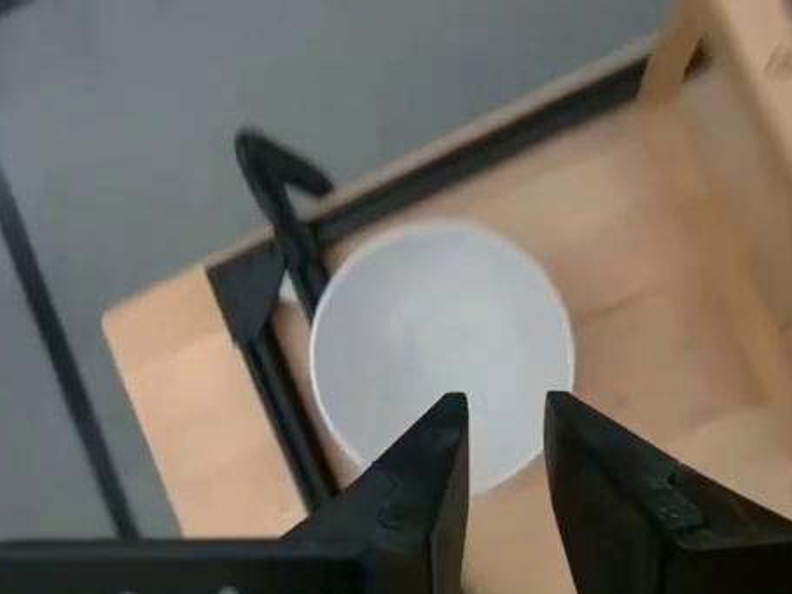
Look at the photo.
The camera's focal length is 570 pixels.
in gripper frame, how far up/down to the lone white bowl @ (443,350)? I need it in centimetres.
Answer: down 8.8 centimeters
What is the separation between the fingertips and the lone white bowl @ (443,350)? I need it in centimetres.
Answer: 25.8 centimeters
